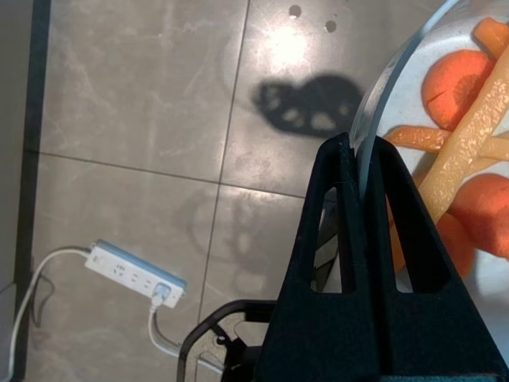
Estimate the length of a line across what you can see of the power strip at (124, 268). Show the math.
True size ≈ 21.0 cm
Edge pixels: (90, 252), (182, 296)
Size in the image = √((182 - 90)² + (296 - 252)²) = 102 px
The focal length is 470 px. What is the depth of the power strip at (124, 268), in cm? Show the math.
Depth = focal length · true size / size in the image = 470 · 21.0 / 102 = 96.8 cm
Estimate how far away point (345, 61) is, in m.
0.95
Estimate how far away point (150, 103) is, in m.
0.94
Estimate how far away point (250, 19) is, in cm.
91.7
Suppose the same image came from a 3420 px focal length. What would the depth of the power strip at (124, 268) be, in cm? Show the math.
Depth = focal length · true size / size in the image = 3420 · 21.0 / 102 = 704.1 cm
